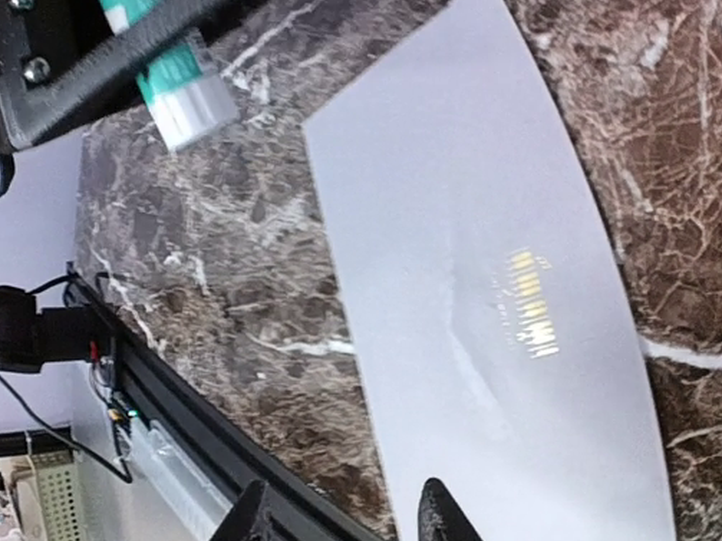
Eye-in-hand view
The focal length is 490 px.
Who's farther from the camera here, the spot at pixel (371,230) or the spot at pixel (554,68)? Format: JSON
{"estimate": "spot at pixel (371,230)"}
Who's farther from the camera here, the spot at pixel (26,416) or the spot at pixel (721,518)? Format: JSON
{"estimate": "spot at pixel (26,416)"}
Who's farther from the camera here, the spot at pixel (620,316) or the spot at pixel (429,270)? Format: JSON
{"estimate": "spot at pixel (429,270)"}
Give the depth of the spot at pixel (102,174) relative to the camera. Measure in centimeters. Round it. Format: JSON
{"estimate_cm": 50}
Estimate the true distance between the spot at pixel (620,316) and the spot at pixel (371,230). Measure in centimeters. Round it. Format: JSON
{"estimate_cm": 10}
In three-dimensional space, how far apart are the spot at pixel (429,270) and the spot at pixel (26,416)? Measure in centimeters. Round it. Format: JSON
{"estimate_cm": 77}
